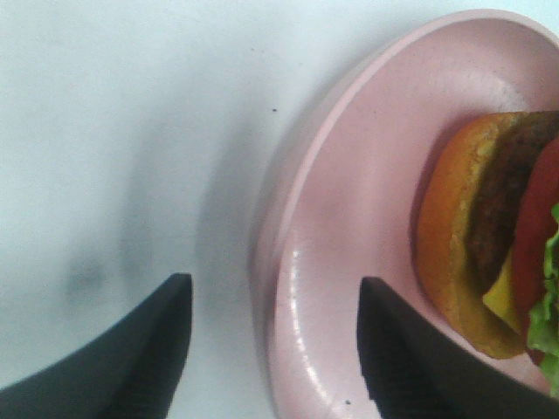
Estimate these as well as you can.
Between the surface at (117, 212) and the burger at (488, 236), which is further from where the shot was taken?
burger at (488, 236)
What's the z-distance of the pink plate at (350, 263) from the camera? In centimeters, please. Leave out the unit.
16.3
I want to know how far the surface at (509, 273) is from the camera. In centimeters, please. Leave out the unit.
15.4
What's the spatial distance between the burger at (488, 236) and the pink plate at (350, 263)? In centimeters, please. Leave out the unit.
5.1
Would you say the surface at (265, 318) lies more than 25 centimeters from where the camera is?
No.
